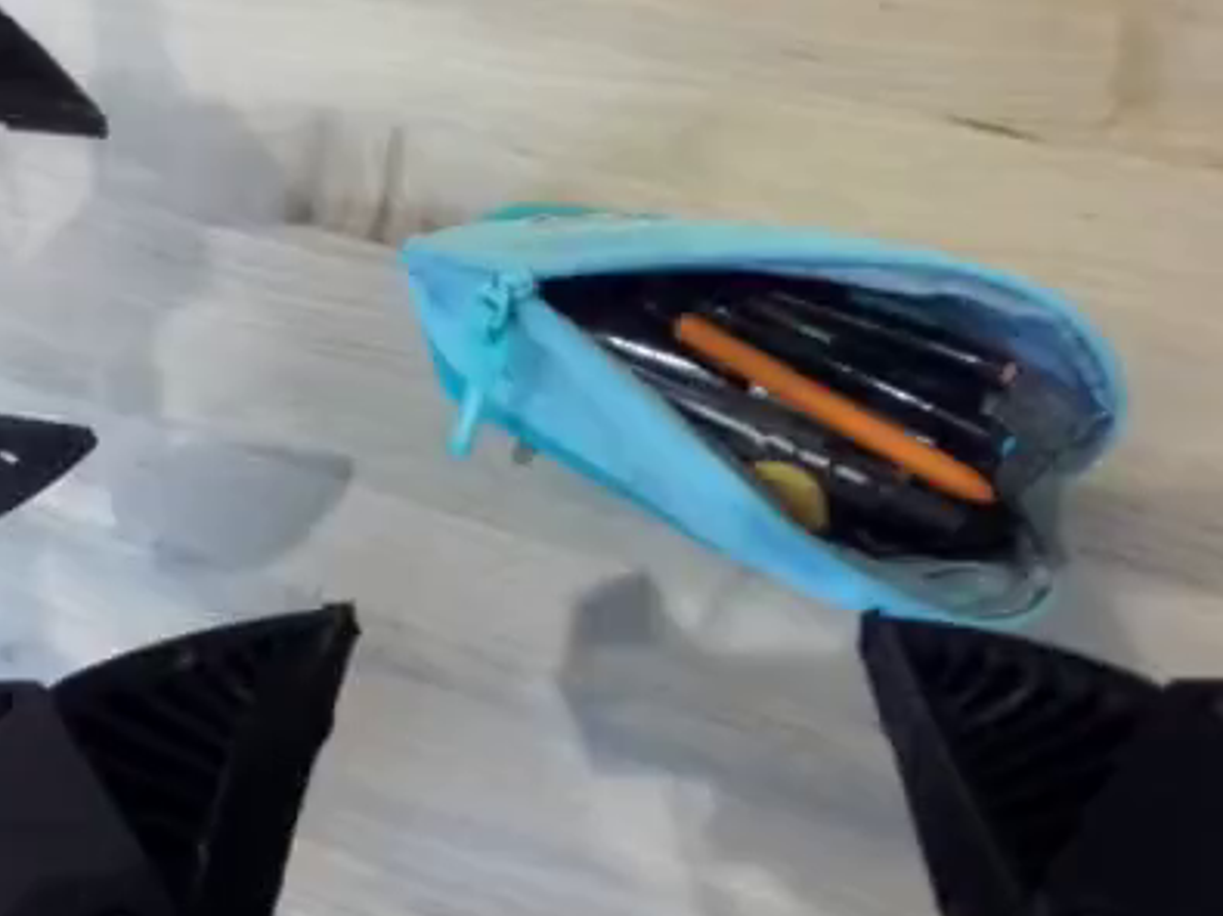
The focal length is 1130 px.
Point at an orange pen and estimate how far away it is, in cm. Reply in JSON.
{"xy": [837, 410], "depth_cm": 36.1}
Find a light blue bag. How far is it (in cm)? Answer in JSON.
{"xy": [614, 425], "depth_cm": 33.8}
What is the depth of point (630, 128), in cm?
41.6
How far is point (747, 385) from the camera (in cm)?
37.1
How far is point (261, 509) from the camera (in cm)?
44.5
